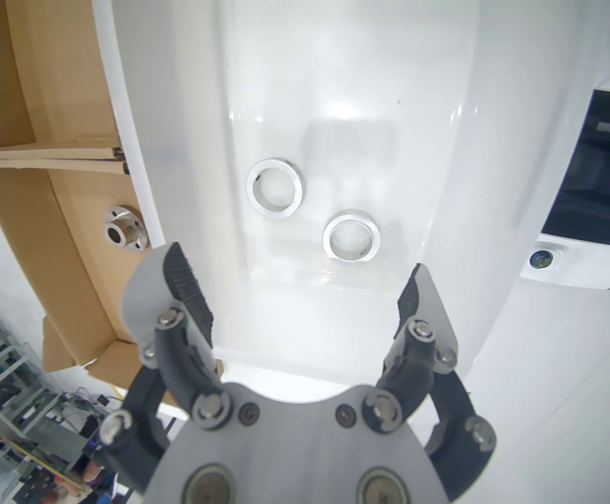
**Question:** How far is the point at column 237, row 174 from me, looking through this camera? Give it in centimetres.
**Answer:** 20.5 cm

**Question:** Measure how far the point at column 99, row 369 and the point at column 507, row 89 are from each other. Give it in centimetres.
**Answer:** 57.7 cm

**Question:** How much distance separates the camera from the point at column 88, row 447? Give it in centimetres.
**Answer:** 254.5 cm

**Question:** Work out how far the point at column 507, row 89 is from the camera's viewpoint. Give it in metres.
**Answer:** 0.135 m

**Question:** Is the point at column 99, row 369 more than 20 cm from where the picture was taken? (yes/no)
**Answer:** yes

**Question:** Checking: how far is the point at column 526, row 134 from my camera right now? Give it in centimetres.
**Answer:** 14.4 cm

